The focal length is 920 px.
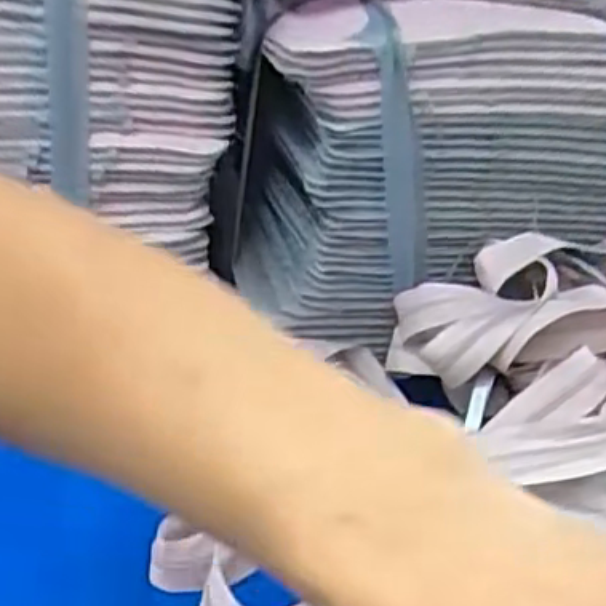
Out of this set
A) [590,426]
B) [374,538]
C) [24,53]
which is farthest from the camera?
[24,53]

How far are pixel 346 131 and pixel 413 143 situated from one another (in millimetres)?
54

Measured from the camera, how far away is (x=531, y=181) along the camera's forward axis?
0.799 m

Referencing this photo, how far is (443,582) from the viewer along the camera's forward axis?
0.200 m

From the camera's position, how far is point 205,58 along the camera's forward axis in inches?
28.76

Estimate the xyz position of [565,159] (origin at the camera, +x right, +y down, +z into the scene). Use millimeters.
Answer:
(227, -124, 799)

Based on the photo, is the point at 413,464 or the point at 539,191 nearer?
the point at 413,464

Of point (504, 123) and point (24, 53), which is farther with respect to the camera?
point (504, 123)

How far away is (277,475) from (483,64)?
58.1 cm

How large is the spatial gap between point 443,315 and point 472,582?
0.544 metres

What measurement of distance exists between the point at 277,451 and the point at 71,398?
0.071m

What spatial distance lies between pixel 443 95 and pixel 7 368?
522 mm

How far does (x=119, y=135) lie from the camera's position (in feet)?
2.335

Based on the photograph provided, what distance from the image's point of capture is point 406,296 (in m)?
0.754

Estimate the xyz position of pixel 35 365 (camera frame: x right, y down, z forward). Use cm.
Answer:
(-7.5, 1.8, 27.3)

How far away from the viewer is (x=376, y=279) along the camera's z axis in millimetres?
803

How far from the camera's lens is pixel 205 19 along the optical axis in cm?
72.6

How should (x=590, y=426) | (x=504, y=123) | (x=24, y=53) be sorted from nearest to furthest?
(x=590, y=426)
(x=24, y=53)
(x=504, y=123)

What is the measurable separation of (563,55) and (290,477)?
0.640 m

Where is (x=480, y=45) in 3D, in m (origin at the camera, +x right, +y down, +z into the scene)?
(0.140, -0.199, 0.740)

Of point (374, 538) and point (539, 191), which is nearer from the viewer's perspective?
point (374, 538)

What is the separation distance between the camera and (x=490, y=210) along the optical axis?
0.800m

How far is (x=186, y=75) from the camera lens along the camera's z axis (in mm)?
723
